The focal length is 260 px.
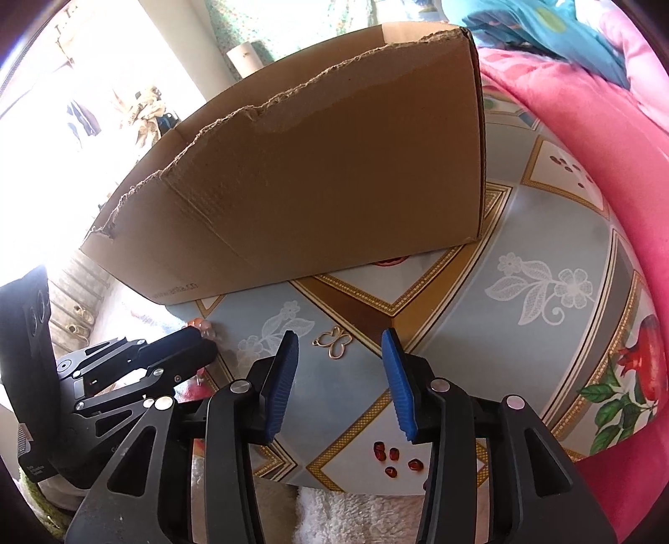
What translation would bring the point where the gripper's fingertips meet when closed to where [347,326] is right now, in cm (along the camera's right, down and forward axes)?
(0.2, -0.8, 1.0)

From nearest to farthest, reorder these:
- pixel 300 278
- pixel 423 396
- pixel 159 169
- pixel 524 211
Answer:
pixel 423 396 < pixel 524 211 < pixel 300 278 < pixel 159 169

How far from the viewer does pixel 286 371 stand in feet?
0.312

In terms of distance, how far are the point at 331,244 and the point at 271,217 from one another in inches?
1.35

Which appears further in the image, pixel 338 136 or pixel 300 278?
pixel 300 278

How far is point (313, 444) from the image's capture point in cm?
11.0

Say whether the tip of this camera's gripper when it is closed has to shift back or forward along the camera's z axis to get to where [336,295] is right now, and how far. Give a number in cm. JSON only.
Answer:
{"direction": "forward", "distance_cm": 2.3}

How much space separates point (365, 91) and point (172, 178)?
0.087m

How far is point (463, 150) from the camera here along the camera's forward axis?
84mm

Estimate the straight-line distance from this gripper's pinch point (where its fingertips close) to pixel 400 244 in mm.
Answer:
61

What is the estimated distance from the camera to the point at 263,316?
16.4 centimetres

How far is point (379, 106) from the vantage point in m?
0.071

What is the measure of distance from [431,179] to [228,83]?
85.92 inches

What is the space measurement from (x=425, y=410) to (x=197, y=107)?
78.66 inches

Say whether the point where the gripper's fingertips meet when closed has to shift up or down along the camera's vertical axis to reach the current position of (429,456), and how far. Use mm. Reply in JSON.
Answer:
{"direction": "down", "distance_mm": 44}

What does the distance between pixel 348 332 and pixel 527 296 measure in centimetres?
9.6

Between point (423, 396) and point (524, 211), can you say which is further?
point (524, 211)

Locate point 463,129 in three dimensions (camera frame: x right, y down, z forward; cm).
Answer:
(4.5, -5.3, 7.6)

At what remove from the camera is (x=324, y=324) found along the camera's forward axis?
0.145 meters

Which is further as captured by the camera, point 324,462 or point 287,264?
point 287,264

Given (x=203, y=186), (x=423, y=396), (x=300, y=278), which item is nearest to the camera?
(x=423, y=396)

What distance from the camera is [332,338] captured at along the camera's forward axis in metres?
0.138

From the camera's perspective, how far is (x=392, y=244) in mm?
134

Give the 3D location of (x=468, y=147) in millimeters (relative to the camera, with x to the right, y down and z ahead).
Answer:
(49, -49, 82)

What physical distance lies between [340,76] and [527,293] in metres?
0.122

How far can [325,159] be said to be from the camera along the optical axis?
0.295ft

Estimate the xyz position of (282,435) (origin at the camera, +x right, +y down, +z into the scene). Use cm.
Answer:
(-3.2, 8.7, 11.7)
